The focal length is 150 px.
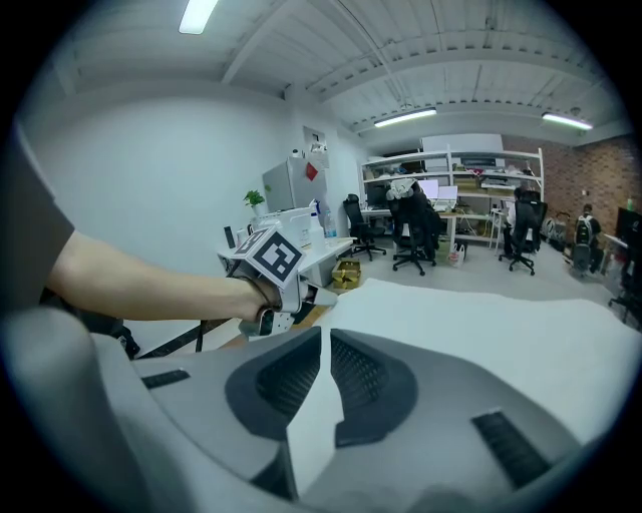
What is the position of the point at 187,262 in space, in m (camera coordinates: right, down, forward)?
(-1.266, 0.069, 1.127)

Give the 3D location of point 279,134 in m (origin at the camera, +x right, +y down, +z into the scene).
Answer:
(-0.578, -1.595, 1.653)

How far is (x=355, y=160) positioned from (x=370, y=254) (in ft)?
7.642

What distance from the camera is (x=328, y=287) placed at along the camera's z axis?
1872 mm

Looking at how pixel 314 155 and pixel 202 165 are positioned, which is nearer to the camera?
pixel 202 165

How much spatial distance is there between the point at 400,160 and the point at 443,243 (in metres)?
2.017

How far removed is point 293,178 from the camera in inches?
51.41

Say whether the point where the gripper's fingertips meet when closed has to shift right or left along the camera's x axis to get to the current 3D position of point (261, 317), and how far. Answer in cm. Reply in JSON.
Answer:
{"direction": "left", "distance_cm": 7.9}

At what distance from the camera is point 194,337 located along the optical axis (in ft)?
3.766

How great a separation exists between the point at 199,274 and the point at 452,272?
2.983 metres

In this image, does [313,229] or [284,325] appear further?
[313,229]

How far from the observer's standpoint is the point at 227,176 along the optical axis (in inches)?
51.51

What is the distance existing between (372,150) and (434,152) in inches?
84.18

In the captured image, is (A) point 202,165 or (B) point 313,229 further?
(A) point 202,165

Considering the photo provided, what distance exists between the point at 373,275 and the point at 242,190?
1.926 metres

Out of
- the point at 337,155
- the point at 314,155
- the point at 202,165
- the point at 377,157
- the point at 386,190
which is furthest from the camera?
the point at 377,157

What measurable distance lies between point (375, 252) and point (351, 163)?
81.67 inches

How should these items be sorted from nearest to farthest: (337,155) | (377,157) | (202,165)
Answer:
(202,165)
(337,155)
(377,157)

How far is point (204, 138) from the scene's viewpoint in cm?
103.4

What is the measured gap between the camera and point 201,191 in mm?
1145

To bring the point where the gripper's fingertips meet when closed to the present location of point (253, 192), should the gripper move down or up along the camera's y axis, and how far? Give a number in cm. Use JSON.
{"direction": "up", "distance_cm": 50.1}

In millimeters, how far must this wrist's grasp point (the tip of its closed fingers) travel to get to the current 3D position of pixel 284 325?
121

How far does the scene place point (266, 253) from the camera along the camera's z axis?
185 millimetres

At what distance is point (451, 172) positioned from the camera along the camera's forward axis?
2.103 meters

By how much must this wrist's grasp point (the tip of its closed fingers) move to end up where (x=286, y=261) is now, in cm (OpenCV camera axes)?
(-4.2, -4.4, 9.2)

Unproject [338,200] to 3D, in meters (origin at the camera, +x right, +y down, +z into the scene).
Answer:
(0.264, -0.906, 2.448)

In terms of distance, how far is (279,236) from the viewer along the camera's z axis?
0.658ft
